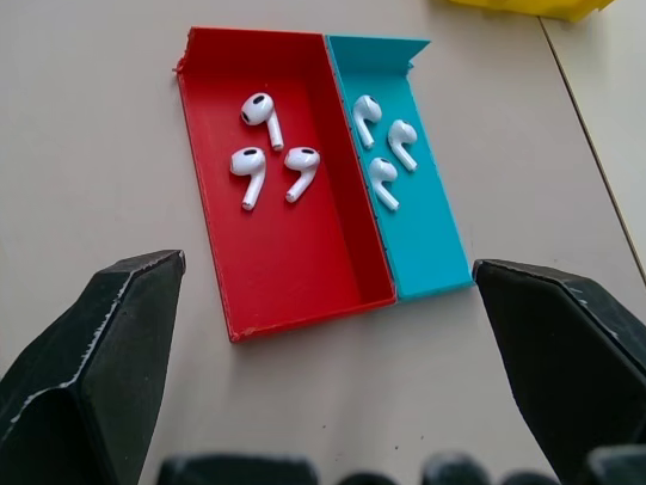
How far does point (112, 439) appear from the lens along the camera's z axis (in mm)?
63

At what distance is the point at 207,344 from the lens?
0.683ft

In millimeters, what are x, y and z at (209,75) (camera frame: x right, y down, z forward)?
(-60, -89, 247)

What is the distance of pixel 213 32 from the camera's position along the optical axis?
0.222 meters

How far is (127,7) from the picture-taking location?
245 mm

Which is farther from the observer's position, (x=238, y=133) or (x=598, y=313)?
(x=238, y=133)

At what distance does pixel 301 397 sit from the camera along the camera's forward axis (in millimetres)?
218

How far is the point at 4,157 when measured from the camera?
19.8 cm

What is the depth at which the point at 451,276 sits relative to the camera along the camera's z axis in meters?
0.269

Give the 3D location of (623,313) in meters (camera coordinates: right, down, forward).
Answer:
(0.044, 0.010, 0.070)

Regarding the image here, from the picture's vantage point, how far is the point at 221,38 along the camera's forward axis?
0.746ft

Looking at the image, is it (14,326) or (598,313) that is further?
(14,326)

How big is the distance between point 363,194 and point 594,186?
21.6 cm

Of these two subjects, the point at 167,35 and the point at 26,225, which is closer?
the point at 26,225

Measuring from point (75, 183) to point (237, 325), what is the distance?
97 mm

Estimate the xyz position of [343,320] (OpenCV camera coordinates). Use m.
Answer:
(0.010, 0.039, 0.239)

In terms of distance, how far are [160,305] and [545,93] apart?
1.197ft

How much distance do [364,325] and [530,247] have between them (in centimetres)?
13.3

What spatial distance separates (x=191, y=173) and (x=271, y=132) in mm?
48

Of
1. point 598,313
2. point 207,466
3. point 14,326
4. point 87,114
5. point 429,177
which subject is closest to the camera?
point 207,466

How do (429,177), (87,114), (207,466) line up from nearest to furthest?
1. (207,466)
2. (87,114)
3. (429,177)

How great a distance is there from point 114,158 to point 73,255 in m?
0.050

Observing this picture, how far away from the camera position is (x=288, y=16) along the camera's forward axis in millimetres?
287
